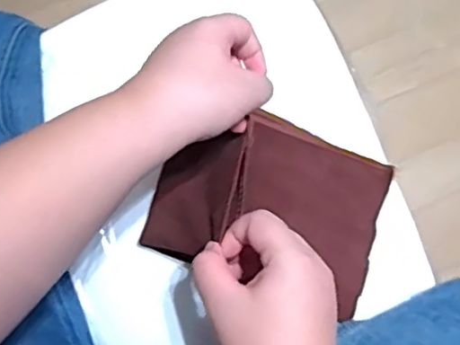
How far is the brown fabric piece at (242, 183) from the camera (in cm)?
49.7
